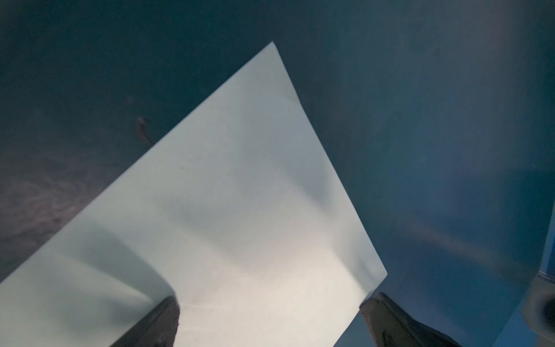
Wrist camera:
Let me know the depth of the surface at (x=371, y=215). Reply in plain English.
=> Somewhere near 140 millimetres.
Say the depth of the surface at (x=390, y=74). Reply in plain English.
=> 113 millimetres from the camera.
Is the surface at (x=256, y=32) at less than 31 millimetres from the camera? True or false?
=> False.
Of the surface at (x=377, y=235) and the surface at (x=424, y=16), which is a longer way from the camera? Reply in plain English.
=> My answer is the surface at (x=377, y=235).
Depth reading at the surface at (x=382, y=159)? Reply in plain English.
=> Looks like 130 millimetres.
